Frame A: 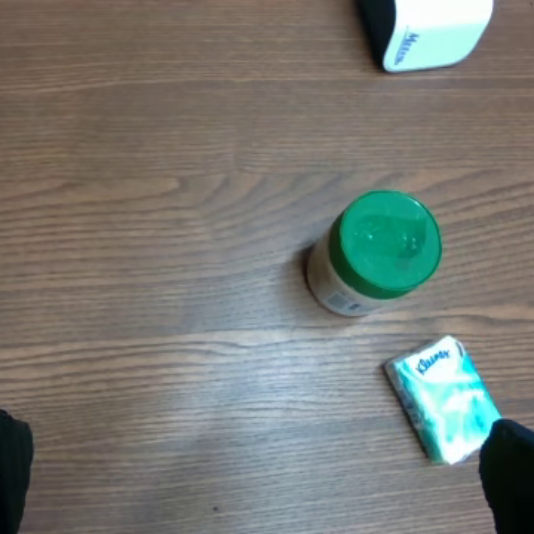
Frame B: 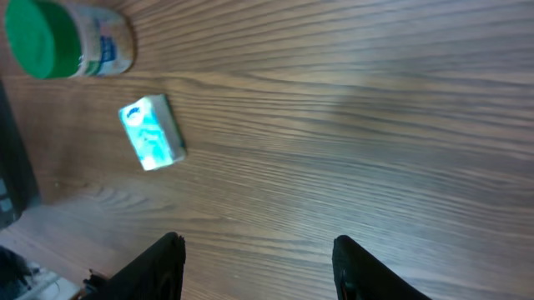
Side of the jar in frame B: left.
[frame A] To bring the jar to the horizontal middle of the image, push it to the left.
